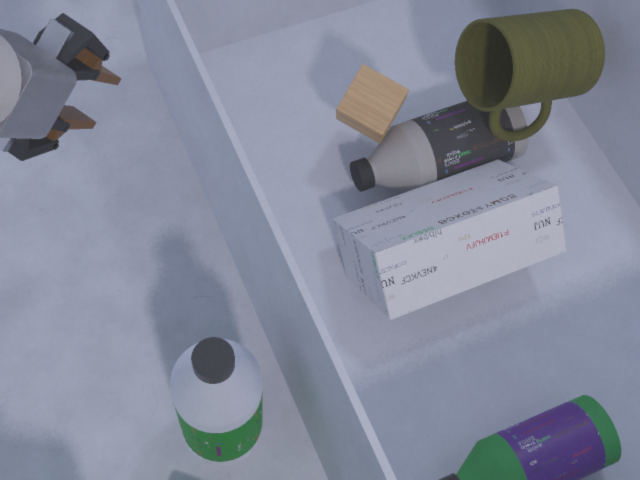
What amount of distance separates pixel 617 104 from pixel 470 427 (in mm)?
346

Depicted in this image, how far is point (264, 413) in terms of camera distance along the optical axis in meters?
0.783

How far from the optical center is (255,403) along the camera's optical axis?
26.10 inches

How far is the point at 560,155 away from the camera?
92.2 cm

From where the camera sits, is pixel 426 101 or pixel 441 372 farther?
pixel 426 101

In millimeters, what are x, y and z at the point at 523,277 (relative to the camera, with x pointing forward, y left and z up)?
(855, -193, -36)

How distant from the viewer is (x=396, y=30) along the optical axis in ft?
3.232

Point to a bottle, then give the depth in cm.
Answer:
(438, 148), 83.8 cm

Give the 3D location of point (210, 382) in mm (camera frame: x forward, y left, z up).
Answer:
(625, 76, -99)

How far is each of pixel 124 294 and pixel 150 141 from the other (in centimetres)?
16.8

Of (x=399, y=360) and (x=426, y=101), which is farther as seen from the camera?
(x=426, y=101)

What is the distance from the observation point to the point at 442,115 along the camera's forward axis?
0.855 metres

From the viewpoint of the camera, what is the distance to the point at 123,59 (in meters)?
0.950

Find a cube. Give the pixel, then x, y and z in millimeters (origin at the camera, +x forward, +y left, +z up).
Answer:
(371, 103), at (812, -46, 123)

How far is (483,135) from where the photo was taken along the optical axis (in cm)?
84.9

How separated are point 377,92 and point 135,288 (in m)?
0.285

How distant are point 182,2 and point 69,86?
35.4 centimetres

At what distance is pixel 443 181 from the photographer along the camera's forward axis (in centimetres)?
84.0
